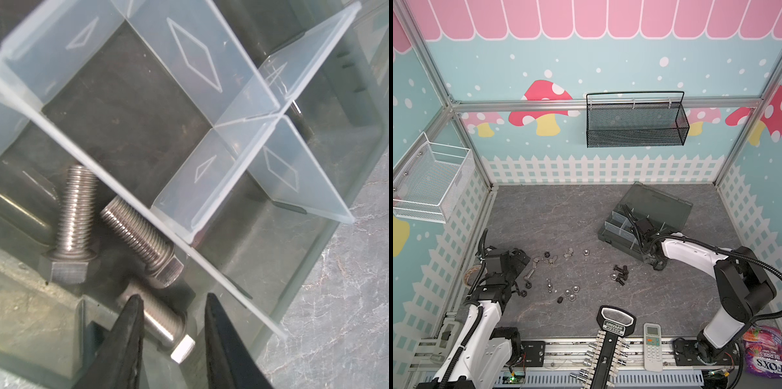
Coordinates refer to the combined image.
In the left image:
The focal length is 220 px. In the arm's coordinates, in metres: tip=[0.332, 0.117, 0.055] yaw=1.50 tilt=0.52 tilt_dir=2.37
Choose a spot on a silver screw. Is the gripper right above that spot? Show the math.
Silver screw: pixel (161, 323)
Spot straight below the gripper: (157, 284)
Offset right in the image ≈ 0.004 m
Offset up in the image ≈ -0.023 m
Image right, in the arm's axes = (cos(yaw), sin(yaw)) = (cos(1.50), sin(1.50)) = (0.071, 0.997)
Image up, in the arm's axes = (-sin(yaw), cos(yaw)) = (-0.997, 0.071)
Move = offset right · image right + offset up · image up = 0.004 · (0.071, 0.997) + (-0.023) · (-0.997, 0.071) = (0.023, 0.002) m
Target = tip + move = (0.332, 0.117) + (0.023, 0.002) = (0.355, 0.119) m
Length of the move = √(0.023² + 0.002²) = 0.023 m
Lined up (within 0.02 m)? 0.023 ≥ 0.02, so no
